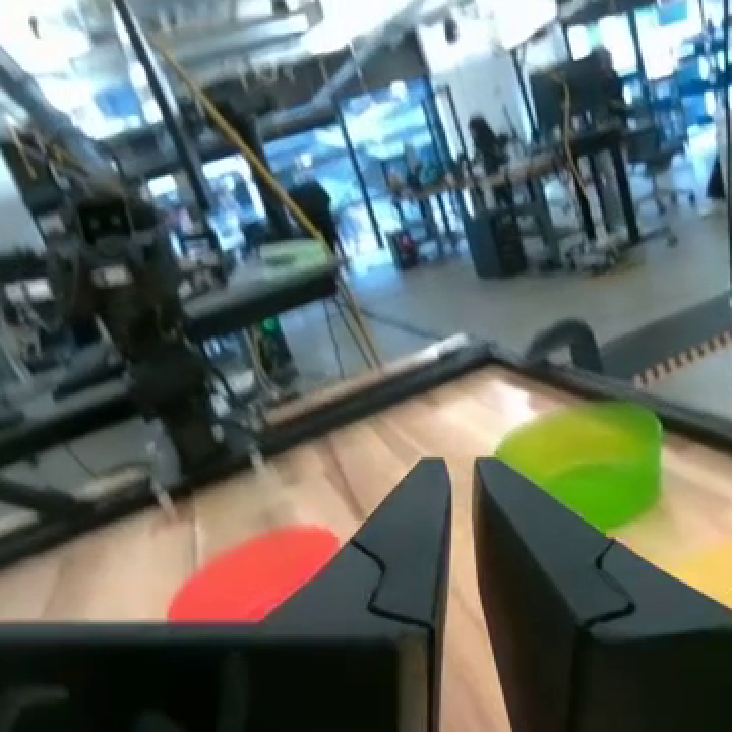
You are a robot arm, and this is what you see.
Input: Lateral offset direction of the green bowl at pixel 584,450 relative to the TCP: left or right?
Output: Right.
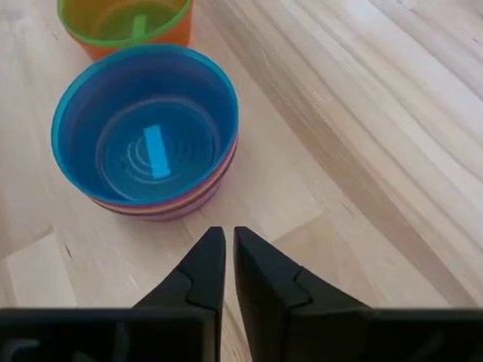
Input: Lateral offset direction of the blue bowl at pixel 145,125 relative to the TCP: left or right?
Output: Left.
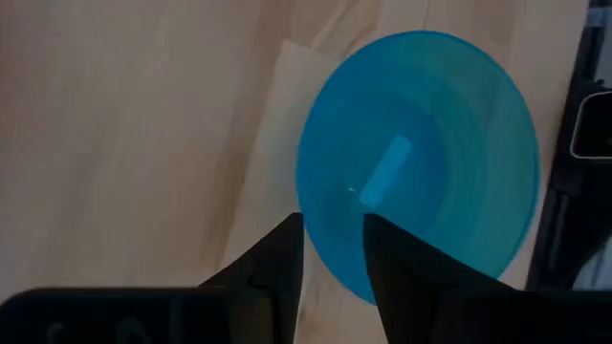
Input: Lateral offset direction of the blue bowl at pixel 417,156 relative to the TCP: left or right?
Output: Right.
